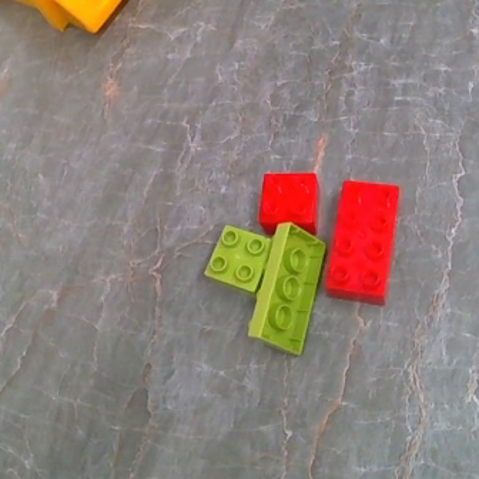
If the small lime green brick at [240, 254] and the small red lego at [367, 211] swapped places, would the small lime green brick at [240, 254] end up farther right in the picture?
yes
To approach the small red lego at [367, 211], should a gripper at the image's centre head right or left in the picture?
right
